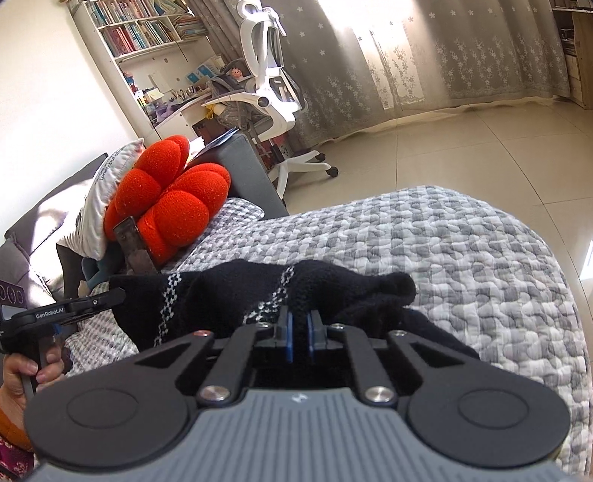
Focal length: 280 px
What's farther from the viewpoint: the spot at pixel 202,122 or the spot at pixel 133,441?
=> the spot at pixel 202,122
Distance from camera to the spot at pixel 325,423: does it exceed 0.95 inches? Answer yes or no.
=> yes
Which of the two, the spot at pixel 291,258 or the spot at pixel 274,199, is further from the camera?
=> the spot at pixel 274,199
What's the length of the vector from the spot at pixel 202,122 to the spot at pixel 291,258 (inches)?
=> 49.2 inches
dist the spot at pixel 274,199 to the spot at pixel 325,423 (inches)?
=> 38.4 inches
depth of the spot at pixel 129,134
[inches]
=> 51.1 inches
